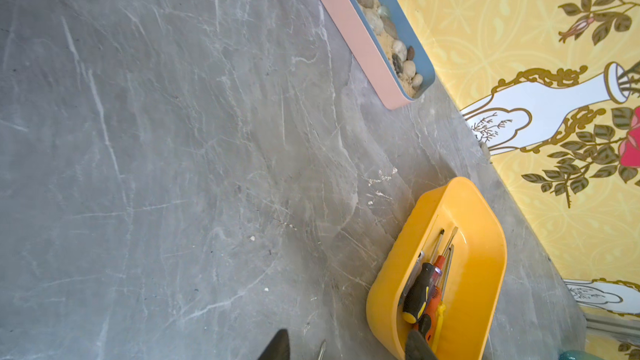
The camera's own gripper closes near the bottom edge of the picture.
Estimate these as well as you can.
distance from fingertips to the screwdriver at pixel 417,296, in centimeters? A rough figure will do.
26 cm
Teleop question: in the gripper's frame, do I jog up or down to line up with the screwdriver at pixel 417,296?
Down
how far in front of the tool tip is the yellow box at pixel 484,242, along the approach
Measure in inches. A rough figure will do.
11 in
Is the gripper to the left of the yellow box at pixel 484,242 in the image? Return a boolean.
True
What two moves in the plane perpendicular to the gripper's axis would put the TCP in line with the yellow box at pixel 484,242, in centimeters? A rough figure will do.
23 cm right, 15 cm down
